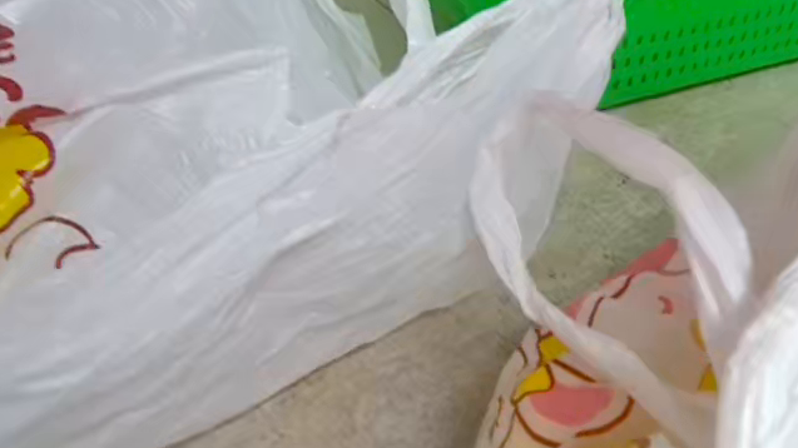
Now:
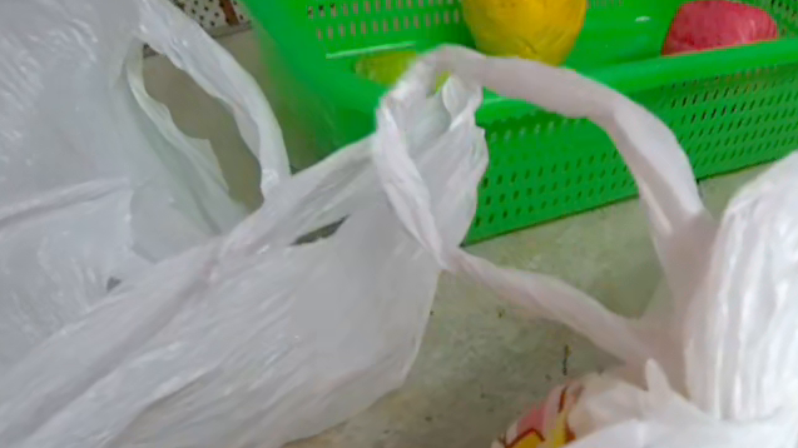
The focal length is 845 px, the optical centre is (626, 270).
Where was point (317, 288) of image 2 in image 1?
[445, 147]
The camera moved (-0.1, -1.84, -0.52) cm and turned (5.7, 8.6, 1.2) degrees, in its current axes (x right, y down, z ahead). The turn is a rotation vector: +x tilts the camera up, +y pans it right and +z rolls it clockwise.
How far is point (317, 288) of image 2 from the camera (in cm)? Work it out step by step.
In image 1: (445, 147)
Lens distortion: small, but non-square pixels can throw off triangulation
Depth ≈ 25.1 cm
